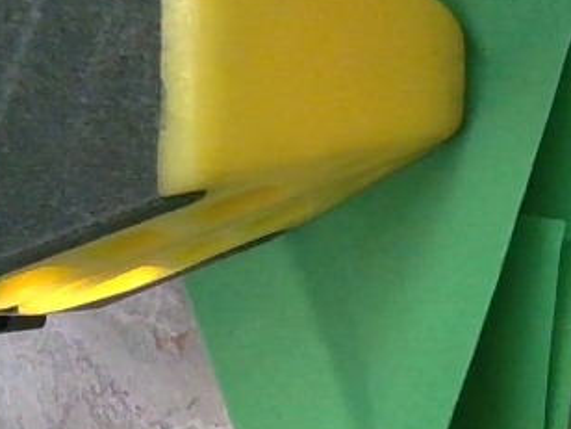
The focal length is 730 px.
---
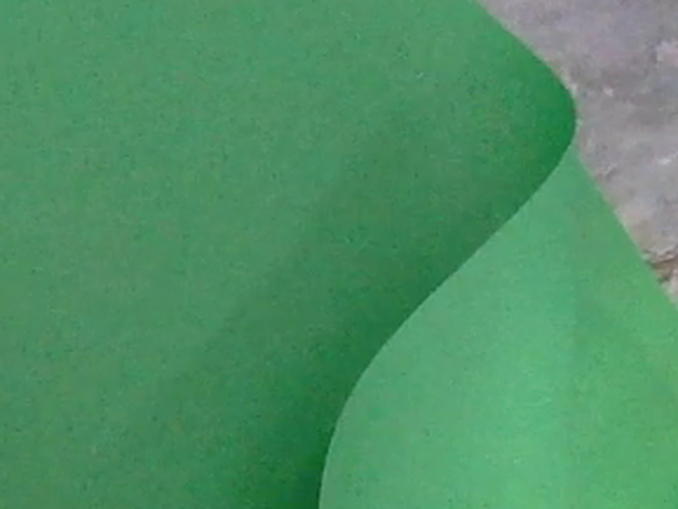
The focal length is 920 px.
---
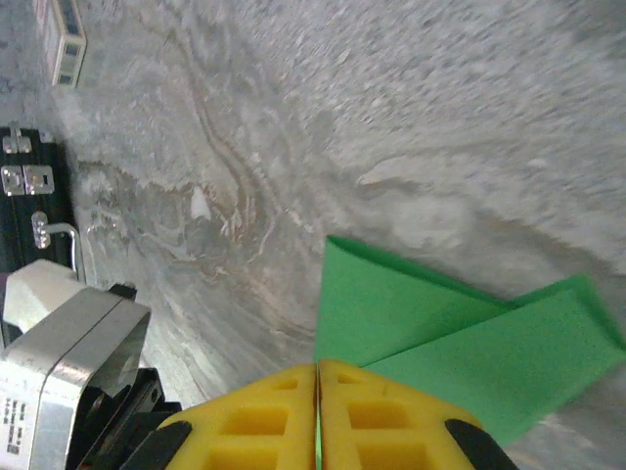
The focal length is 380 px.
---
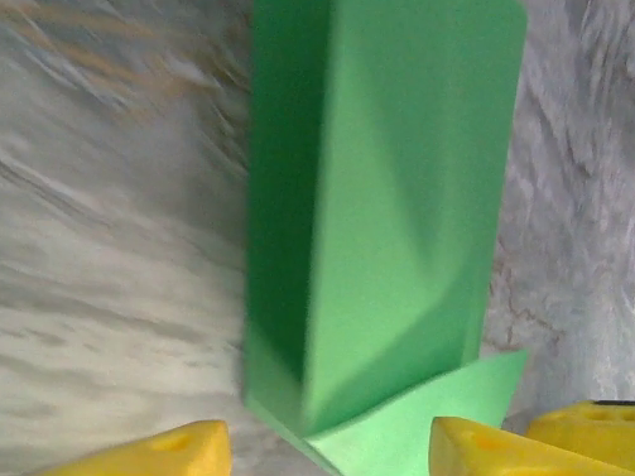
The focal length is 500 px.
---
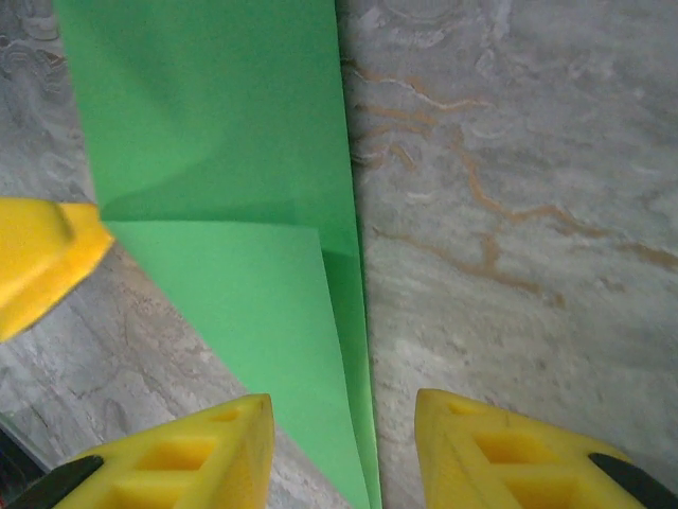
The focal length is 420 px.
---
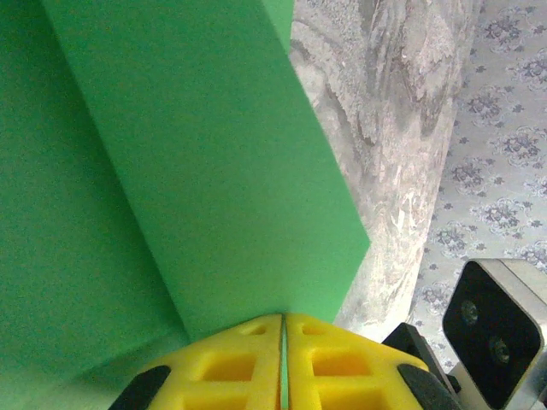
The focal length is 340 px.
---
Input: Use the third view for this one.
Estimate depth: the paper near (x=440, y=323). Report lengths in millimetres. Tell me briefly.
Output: Approximately 102 millimeters.
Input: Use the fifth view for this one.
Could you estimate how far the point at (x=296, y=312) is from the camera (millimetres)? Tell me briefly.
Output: Around 129 millimeters.
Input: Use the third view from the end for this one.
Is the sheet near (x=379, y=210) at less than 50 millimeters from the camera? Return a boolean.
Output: false
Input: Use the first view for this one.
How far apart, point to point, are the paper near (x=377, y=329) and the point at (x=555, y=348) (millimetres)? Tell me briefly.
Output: Straight line: 25 millimeters.
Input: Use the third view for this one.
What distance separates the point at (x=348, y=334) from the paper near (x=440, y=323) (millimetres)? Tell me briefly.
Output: Estimated: 36 millimeters.
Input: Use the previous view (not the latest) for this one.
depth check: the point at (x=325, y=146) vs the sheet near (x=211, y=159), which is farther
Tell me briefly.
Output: The sheet near (x=211, y=159), I'd say.
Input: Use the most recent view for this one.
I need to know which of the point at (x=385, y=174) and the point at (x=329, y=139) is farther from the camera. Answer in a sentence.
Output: I'd go with the point at (x=385, y=174).
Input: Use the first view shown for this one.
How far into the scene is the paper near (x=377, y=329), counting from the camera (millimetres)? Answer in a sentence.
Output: The depth is 96 millimeters.
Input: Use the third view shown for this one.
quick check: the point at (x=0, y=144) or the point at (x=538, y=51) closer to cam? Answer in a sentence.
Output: The point at (x=538, y=51) is the nearer one.
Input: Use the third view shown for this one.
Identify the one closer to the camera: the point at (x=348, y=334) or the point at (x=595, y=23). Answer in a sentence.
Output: It looks like the point at (x=595, y=23) is nearer.
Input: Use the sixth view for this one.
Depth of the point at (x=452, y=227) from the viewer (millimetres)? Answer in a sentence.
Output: That's 596 millimeters.
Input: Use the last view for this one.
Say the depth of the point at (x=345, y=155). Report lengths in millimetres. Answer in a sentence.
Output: It's roughly 171 millimeters from the lens.
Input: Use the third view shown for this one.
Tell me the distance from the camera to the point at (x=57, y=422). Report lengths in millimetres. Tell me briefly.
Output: Close to 107 millimeters.
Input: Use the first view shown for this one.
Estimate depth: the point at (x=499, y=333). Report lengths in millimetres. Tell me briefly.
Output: 83 millimeters, roughly.
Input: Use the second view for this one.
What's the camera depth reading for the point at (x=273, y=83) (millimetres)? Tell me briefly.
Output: Close to 107 millimeters.
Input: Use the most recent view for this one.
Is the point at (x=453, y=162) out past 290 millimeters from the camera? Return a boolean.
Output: true
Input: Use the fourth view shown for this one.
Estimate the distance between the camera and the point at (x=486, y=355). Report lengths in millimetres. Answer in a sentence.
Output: It's 187 millimeters away.
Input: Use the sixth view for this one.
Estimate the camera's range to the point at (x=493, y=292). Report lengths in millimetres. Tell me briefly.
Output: Somewhere near 119 millimeters.
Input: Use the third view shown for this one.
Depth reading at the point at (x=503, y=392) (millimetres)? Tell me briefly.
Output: Close to 93 millimeters.
